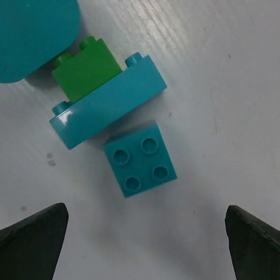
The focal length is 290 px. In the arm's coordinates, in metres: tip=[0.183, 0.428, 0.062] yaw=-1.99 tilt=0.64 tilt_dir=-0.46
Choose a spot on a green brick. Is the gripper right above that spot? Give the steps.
Green brick: pixel (87, 68)
Going straight down, the gripper lands at: (146, 185)
Gap right in the picture ≈ -0.029 m
Gap up in the picture ≈ 0.072 m
Picture right, in the arm's axes = (cos(yaw), sin(yaw)) = (cos(-1.99), sin(-1.99)) = (-0.407, -0.913)
Picture up, in the arm's axes = (-sin(yaw), cos(yaw)) = (0.913, -0.407)
Move = gap right · picture right + gap up · picture up = -0.029 · (-0.407, -0.913) + 0.072 · (0.913, -0.407) = (0.078, -0.003) m
Goal = tip + move = (0.183, 0.428) + (0.078, -0.003) = (0.261, 0.425) m
Distance to move = √(0.078² + (-0.003)²) = 0.078 m
Lined up (within 0.02 m)? 0.078 ≥ 0.02, so no
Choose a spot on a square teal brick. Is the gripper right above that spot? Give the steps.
Square teal brick: pixel (140, 168)
Going straight down, the gripper lands at: (146, 185)
Gap right in the picture ≈ -0.002 m
Gap up in the picture ≈ 0.020 m
Picture right, in the arm's axes = (cos(yaw), sin(yaw)) = (cos(-1.99), sin(-1.99)) = (-0.407, -0.913)
Picture up, in the arm's axes = (-sin(yaw), cos(yaw)) = (0.913, -0.407)
Move = gap right · picture right + gap up · picture up = -0.002 · (-0.407, -0.913) + 0.020 · (0.913, -0.407) = (0.019, -0.006) m
Goal = tip + move = (0.183, 0.428) + (0.019, -0.006) = (0.202, 0.422) m
Distance to move = √(0.019² + (-0.006)²) = 0.01992 m
Lined up (within 0.02 m)? 0.01992 < 0.02, so yes
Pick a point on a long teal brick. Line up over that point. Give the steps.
Long teal brick: pixel (109, 103)
Going straight down, the gripper lands at: (146, 185)
Gap right in the picture ≈ -0.019 m
Gap up in the picture ≈ 0.054 m
Picture right, in the arm's axes = (cos(yaw), sin(yaw)) = (cos(-1.99), sin(-1.99)) = (-0.407, -0.913)
Picture up, in the arm's axes = (-sin(yaw), cos(yaw)) = (0.913, -0.407)
Move = gap right · picture right + gap up · picture up = -0.019 · (-0.407, -0.913) + 0.054 · (0.913, -0.407) = (0.057, -0.005) m
Goal = tip + move = (0.183, 0.428) + (0.057, -0.005) = (0.240, 0.423) m
Distance to move = √(0.057² + (-0.005)²) = 0.057 m
Lined up to begin with (within 0.02 m)? 0.057 ≥ 0.02, so no
